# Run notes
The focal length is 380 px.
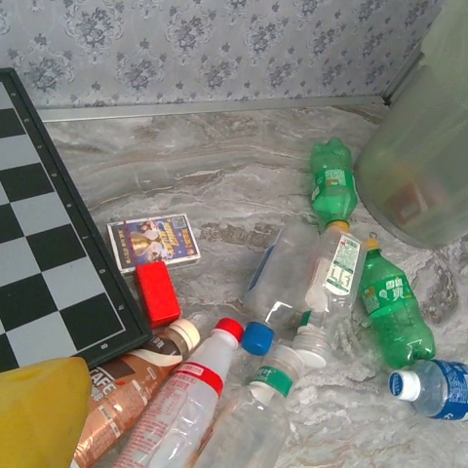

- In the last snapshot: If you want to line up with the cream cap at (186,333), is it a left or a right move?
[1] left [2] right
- [1] left
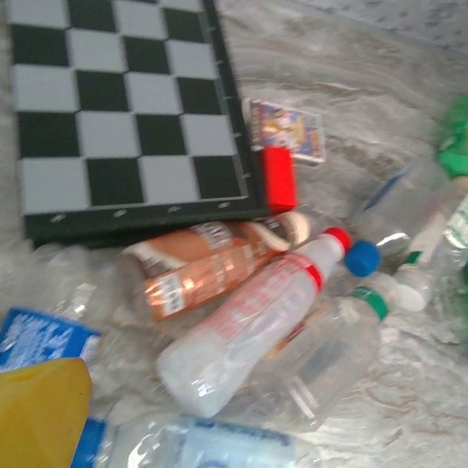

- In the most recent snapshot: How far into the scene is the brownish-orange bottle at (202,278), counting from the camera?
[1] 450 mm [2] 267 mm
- [2] 267 mm
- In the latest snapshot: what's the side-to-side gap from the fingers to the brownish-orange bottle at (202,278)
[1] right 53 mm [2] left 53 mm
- [2] left 53 mm
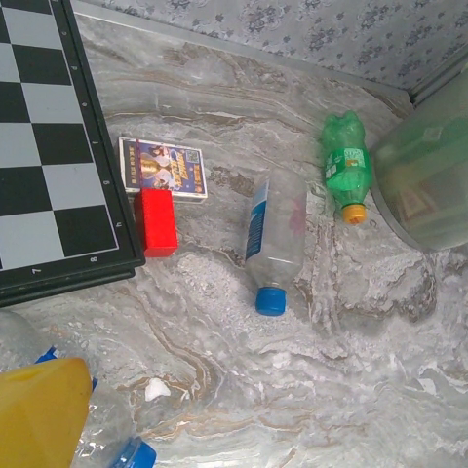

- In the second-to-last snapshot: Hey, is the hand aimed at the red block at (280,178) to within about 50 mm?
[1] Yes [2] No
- [1] Yes
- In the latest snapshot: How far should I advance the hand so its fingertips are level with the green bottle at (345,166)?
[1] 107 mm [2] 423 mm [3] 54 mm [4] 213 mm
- [2] 423 mm
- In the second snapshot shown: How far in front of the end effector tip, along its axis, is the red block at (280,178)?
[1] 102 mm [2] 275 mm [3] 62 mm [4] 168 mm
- [2] 275 mm
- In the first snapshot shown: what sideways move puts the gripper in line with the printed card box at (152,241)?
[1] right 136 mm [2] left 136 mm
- [2] left 136 mm
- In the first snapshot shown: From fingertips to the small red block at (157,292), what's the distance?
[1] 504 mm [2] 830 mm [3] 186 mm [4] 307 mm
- [4] 307 mm
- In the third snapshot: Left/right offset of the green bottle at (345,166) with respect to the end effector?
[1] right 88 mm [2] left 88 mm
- [1] right 88 mm
